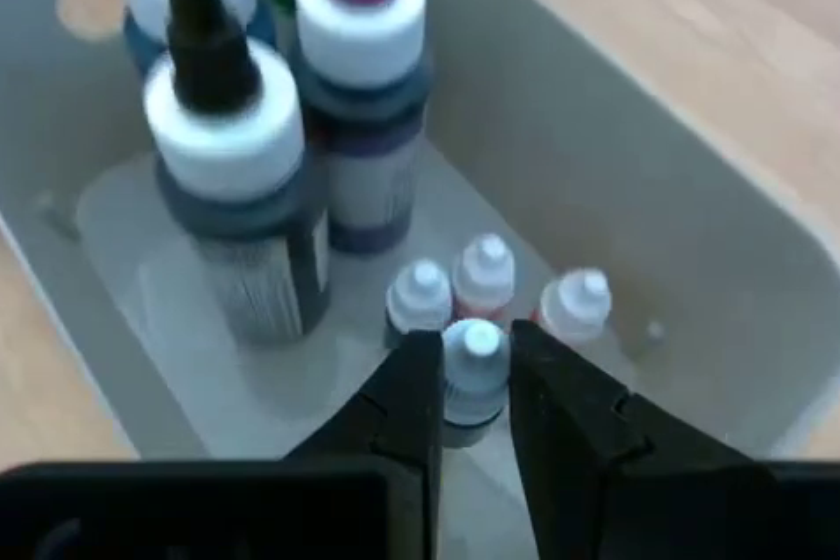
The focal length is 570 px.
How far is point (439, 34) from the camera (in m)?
0.189
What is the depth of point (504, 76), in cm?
18.0
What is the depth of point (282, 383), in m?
0.179
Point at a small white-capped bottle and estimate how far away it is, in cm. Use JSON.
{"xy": [418, 298], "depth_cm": 14.3}
